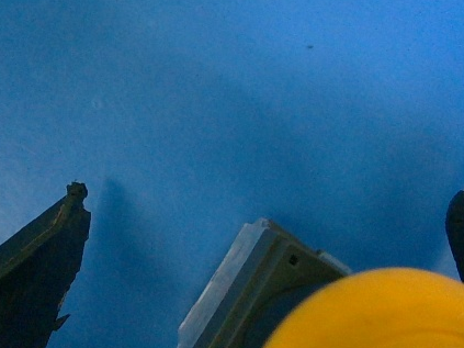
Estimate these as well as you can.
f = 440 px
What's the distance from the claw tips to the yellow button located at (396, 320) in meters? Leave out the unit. 0.044
